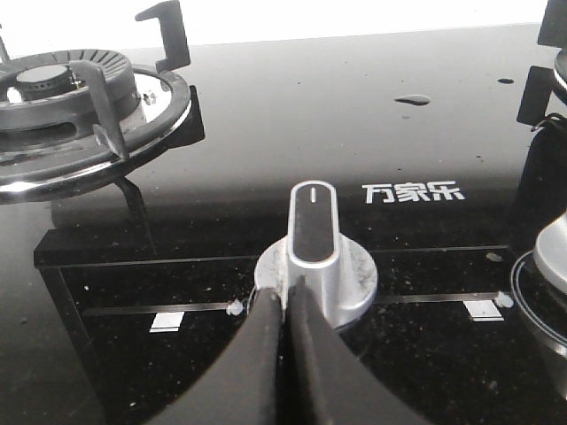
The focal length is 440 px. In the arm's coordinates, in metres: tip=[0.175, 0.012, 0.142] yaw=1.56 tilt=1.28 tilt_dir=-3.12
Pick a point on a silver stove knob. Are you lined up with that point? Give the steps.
Silver stove knob: at (314, 243)
Going straight down, the gripper lands at: (288, 388)
Error right in the image ≈ 0.010 m
Error up in the image ≈ 0.021 m
Image right, in the arm's axes = (cos(yaw), sin(yaw)) = (cos(1.56), sin(1.56)) = (0.011, 1.000)
Image up, in the arm's axes = (-sin(yaw), cos(yaw)) = (-1.000, 0.011)
Move = error right × image right + error up × image up = 0.010 × (0.011, 1.000) + 0.021 × (-1.000, 0.011) = (-0.021, 0.010) m
New position = tip + move = (0.175, 0.012) + (-0.021, 0.010) = (0.154, 0.022) m
Distance to move = √((-0.021)² + 0.010²) = 0.023 m
Lined up (within 0.02 m)? 0.023 ≥ 0.02, so no
